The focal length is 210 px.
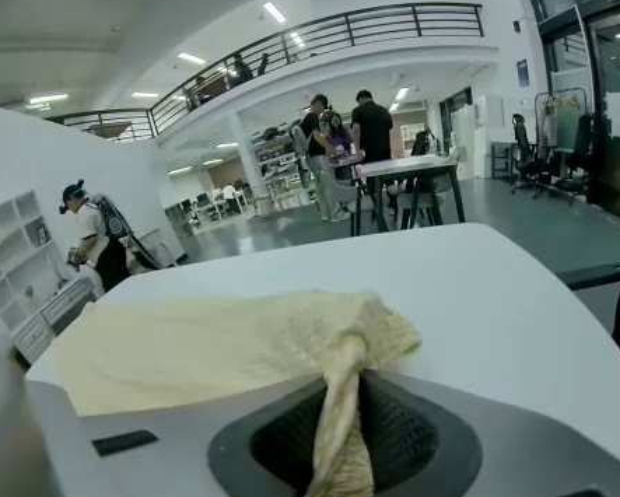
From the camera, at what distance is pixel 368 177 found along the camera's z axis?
1.38 m

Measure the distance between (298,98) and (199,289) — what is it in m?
5.41

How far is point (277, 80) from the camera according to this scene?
12.410ft

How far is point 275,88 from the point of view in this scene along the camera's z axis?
3.88m

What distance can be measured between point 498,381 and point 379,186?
1401 millimetres

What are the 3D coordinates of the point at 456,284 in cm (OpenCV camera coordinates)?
(17.3, 4.2, 21.1)

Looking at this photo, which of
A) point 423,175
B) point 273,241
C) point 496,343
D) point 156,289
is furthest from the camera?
point 273,241

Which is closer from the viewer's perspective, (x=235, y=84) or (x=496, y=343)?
(x=496, y=343)

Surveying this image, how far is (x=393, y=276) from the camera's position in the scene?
26.7 centimetres

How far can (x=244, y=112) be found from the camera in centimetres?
447.4

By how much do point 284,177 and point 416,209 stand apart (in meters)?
3.91

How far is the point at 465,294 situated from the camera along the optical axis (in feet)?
0.63

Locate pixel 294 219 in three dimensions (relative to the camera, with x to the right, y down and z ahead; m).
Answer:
(-0.292, -0.549, 3.999)

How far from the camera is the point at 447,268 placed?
9.62 inches

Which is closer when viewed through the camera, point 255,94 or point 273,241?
point 273,241

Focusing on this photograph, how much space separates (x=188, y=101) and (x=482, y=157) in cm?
691.1

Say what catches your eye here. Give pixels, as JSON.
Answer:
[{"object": "gathered fabric", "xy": [335, 431]}]

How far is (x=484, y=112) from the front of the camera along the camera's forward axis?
9.799ft
